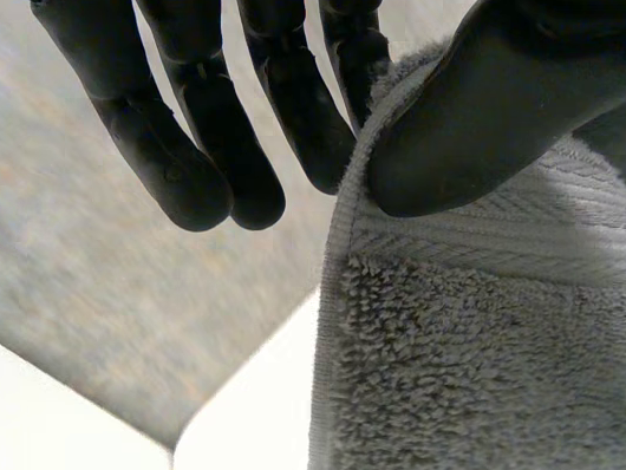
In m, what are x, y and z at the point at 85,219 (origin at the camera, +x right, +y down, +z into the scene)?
(-0.294, -0.021, 0.609)

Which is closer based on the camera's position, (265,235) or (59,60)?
(59,60)

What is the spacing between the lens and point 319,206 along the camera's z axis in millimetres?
700

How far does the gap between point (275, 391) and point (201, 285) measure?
184mm

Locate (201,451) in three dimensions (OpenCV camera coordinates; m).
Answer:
(-0.154, 0.299, 0.643)

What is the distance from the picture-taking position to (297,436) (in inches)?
21.25

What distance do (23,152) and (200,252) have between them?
0.809 feet

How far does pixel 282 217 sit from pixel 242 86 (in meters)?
0.192

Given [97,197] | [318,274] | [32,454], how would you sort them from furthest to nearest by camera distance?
1. [318,274]
2. [97,197]
3. [32,454]

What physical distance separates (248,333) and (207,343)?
6.2cm

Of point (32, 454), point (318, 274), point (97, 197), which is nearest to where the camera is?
point (32, 454)

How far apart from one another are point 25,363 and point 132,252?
0.199 meters

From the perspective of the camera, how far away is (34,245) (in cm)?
59.9

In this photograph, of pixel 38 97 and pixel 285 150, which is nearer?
pixel 38 97

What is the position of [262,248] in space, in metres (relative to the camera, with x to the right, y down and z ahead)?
(-0.074, 0.020, 0.690)

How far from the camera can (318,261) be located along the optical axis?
72.5 cm

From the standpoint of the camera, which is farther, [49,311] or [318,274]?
[318,274]

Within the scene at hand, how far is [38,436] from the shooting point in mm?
540

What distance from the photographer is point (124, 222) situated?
2.049 feet

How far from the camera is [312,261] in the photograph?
719 mm

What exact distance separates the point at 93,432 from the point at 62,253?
237 millimetres

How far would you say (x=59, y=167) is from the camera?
586 mm

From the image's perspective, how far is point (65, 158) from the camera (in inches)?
23.08
